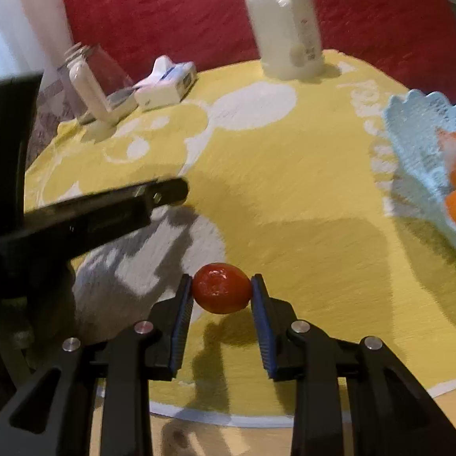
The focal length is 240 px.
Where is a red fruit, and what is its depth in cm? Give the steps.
Location: (221, 287)
Edge pixels: (192, 288), (251, 288)
Size in the image = 251 - 192 = 59 px
True size: about 2.8 cm
Depth = focal length * true size / size in the image = 240 * 2.8 / 59 = 11.4 cm
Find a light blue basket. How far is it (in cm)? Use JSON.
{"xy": [411, 120], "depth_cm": 16.0}
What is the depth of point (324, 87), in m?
0.309
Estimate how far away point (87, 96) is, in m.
0.350
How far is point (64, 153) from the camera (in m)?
0.433
